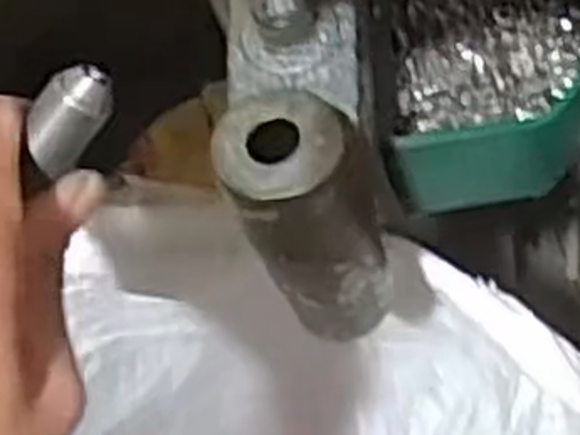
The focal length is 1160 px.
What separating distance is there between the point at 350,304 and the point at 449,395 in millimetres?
294

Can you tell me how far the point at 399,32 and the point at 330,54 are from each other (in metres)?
0.11

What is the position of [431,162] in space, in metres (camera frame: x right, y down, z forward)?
(0.055, -0.021, 0.448)

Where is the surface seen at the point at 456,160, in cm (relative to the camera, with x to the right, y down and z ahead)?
(6.4, -2.2, 44.5)

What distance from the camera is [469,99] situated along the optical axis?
1.487 feet

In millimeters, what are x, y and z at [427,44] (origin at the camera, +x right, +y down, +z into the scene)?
(55, -70, 462)

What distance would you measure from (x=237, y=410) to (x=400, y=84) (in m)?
0.43

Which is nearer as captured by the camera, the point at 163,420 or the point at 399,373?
the point at 399,373

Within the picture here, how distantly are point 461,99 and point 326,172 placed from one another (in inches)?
5.67

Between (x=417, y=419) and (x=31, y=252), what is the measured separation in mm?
462

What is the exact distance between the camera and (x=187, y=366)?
0.71 metres

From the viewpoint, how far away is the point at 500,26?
18.04 inches

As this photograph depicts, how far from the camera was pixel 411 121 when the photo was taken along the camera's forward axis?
448 millimetres

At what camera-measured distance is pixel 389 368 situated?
0.68 metres

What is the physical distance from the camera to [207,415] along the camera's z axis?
2.657 ft

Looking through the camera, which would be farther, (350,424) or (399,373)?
(350,424)

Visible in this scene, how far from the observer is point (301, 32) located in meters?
0.36

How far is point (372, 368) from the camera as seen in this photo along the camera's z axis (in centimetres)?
70.2

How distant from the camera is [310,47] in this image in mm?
361

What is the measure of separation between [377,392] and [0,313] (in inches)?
19.06
